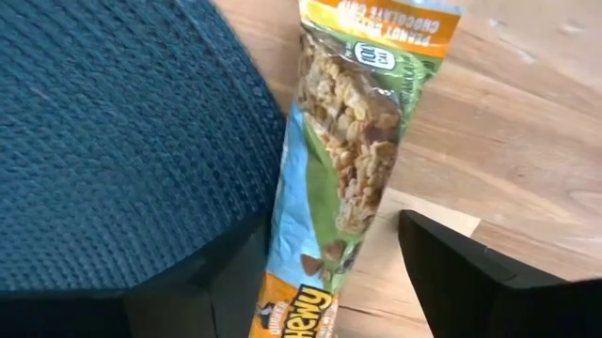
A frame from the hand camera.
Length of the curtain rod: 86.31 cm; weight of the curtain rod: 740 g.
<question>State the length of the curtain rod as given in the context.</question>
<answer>The curtain rod is 86.31 cm long.</answer>
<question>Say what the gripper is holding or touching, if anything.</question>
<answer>The gripper's dark fingers are on either side of a wrapped granola bar, but it isn't clear that they are gripping it.</answer>
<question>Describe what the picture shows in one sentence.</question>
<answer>A granola bar in a colorful wrapper lies on a light wooden surface next to a dark blue textured item, with two dark gripper fingers at the bottom edge.</answer>
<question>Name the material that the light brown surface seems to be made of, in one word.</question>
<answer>Wood</answer>
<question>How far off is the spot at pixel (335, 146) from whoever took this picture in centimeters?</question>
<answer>8.4 cm</answer>
